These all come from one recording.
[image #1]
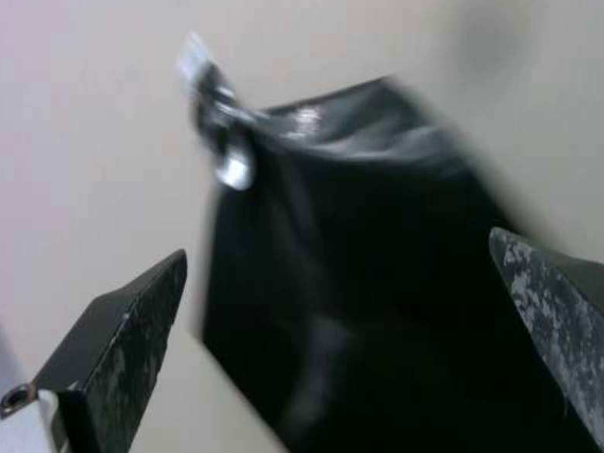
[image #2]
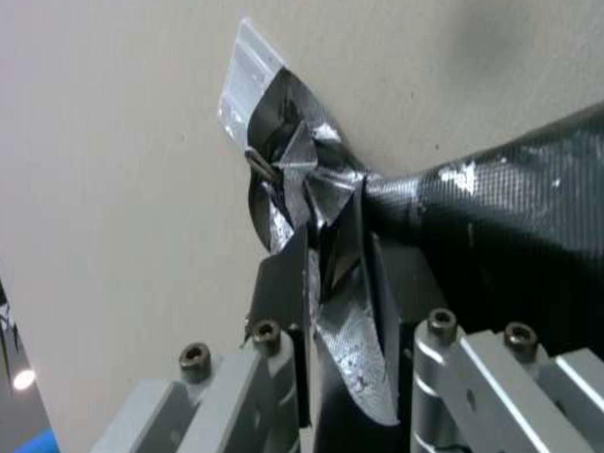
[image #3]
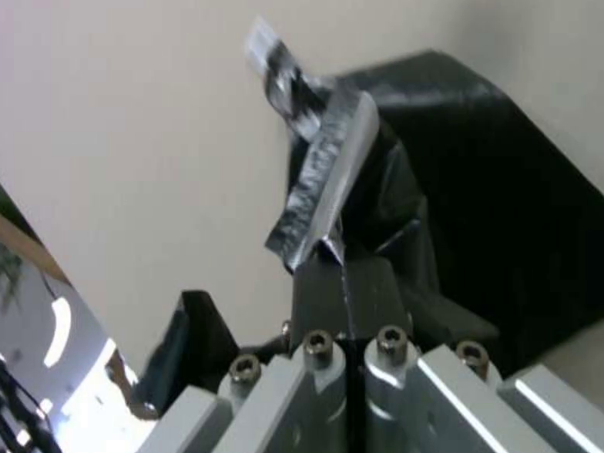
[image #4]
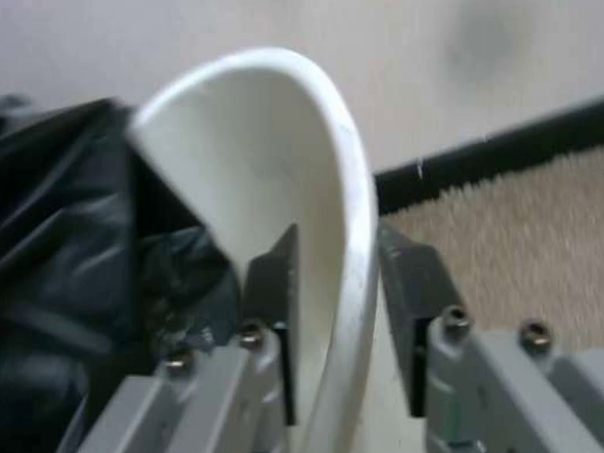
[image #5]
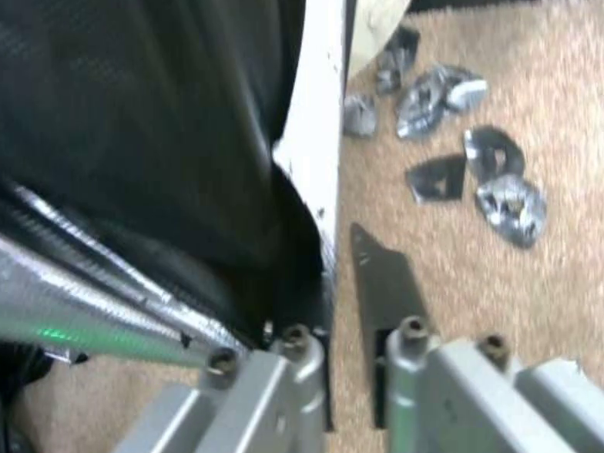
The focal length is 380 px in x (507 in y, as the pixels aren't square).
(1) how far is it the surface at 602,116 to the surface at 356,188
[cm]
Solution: Measured point to point, the surface at 602,116 and the surface at 356,188 are 24.5 cm apart.
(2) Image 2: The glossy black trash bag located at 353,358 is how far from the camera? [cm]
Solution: The camera is separated from the glossy black trash bag located at 353,358 by 12.7 cm.
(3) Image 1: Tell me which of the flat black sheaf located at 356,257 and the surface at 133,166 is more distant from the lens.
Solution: From the camera's viewpoint, the farther of the flat black sheaf located at 356,257 and the surface at 133,166 is the surface at 133,166.
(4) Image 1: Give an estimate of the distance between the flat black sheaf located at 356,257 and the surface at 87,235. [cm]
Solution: From the flat black sheaf located at 356,257 to the surface at 87,235 it is 40.2 cm.
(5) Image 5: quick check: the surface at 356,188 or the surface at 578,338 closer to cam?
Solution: The nearer to the camera, of the surface at 356,188 and the surface at 578,338, is the surface at 578,338.
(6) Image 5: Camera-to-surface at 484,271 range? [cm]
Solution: The distance from the camera to the surface at 484,271 comes out to 33.5 cm.
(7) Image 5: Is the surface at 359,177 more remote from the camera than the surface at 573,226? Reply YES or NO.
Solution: YES
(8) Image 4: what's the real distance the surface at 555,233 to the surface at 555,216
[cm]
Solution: The direct distance between the surface at 555,233 and the surface at 555,216 works out to 1.9 cm.
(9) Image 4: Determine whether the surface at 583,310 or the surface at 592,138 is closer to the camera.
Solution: Of the surface at 592,138 and the surface at 583,310, the one nearer the lens is the surface at 583,310.
